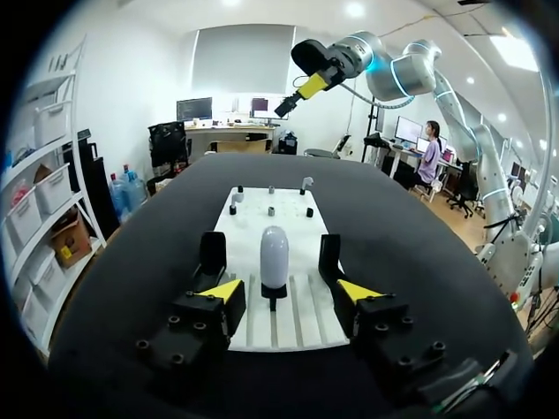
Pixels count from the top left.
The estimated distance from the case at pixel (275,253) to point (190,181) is 364 millimetres.
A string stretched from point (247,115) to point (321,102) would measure 1106 millimetres.
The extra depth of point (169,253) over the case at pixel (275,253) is 68 millimetres.
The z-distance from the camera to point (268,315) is 143 millimetres.
